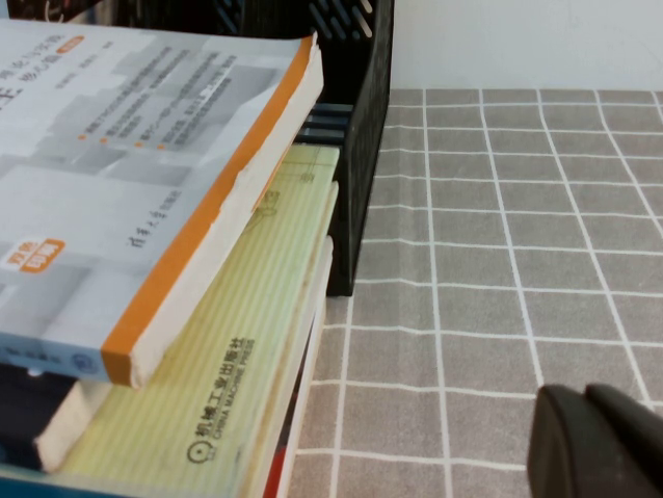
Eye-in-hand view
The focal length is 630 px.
camera-to-surface at x=522, y=439 distance: 29.8 cm
distance the surface at x=522, y=439 to the surface at x=494, y=200: 20.1 cm
distance between the surface at x=647, y=74 and the surface at x=440, y=349: 38.4 cm
distance from camera to the surface at x=652, y=151: 50.3 cm
the surface at x=440, y=349 camera range: 34.1 cm
distance between the surface at x=263, y=48 and the surface at x=252, y=225: 9.7 cm
distance camera to the surface at x=494, y=200: 45.4 cm
